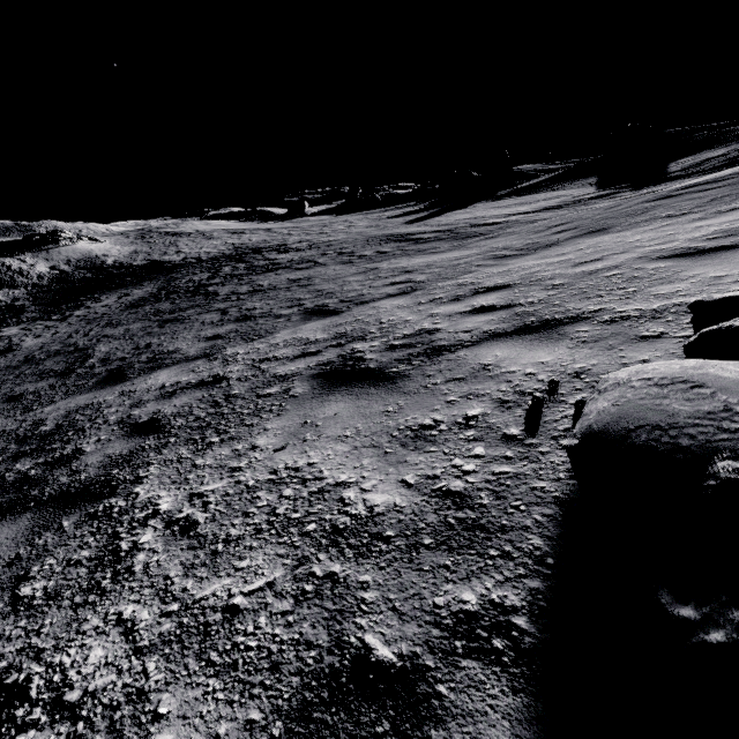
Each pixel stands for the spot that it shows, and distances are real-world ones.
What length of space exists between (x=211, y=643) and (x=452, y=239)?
15.2 m

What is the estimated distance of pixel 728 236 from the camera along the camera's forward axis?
444 centimetres

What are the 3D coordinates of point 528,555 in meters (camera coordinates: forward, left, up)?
(1.29, -0.56, -0.65)

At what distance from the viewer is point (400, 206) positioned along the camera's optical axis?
2388 inches

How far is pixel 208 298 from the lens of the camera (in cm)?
1330

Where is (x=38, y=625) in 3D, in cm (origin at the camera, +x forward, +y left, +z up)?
(177, 158, -122)

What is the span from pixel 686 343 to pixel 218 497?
2.91m

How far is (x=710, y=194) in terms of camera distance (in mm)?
7328

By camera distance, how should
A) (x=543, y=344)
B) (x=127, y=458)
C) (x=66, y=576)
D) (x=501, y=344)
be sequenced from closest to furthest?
(x=66, y=576), (x=543, y=344), (x=501, y=344), (x=127, y=458)

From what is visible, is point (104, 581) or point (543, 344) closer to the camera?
point (104, 581)

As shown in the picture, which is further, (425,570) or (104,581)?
(104,581)

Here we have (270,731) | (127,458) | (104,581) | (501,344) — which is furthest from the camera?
(127,458)

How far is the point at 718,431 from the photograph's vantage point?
112 centimetres

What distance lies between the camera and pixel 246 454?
2818mm

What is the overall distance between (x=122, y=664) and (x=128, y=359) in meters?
8.18

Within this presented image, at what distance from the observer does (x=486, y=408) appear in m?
2.32

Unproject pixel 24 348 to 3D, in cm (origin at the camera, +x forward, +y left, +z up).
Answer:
(1234, 1151, 71)

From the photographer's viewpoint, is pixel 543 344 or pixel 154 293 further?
pixel 154 293

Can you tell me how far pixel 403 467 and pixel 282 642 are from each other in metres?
0.98

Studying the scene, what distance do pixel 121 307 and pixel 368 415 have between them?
55.9ft

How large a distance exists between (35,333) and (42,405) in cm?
1081

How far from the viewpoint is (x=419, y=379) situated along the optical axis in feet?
10.2

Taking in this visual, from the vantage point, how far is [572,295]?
4.05 metres
